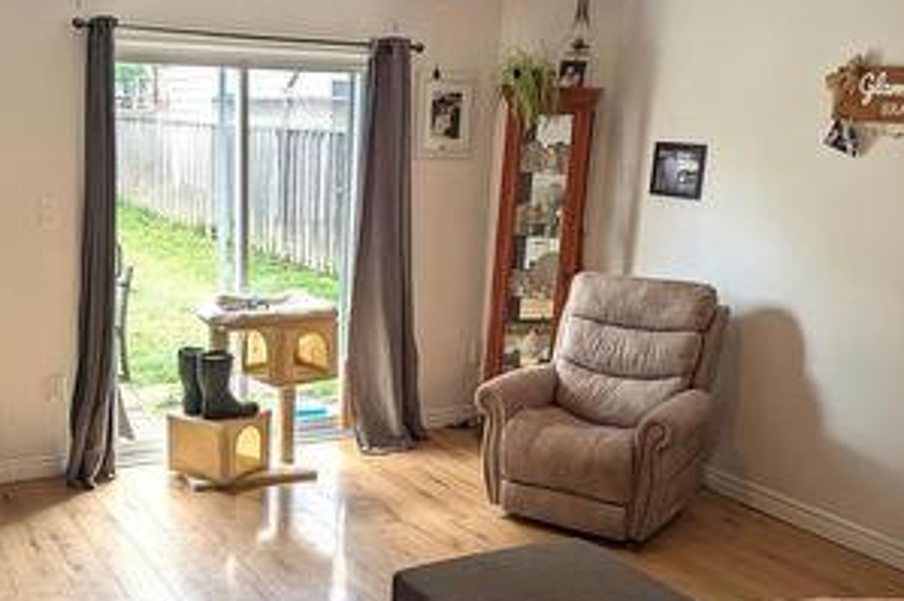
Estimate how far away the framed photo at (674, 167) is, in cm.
469.9
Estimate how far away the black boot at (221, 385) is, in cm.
446.1
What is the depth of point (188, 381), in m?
4.512
